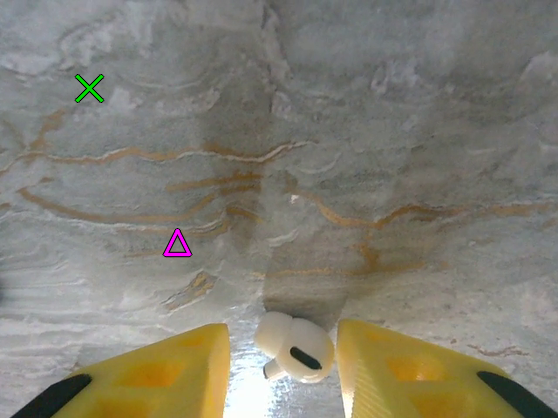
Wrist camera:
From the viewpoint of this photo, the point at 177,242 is 0.088m away.
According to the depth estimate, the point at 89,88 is 0.066m from the camera.
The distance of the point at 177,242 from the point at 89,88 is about 0.040m.
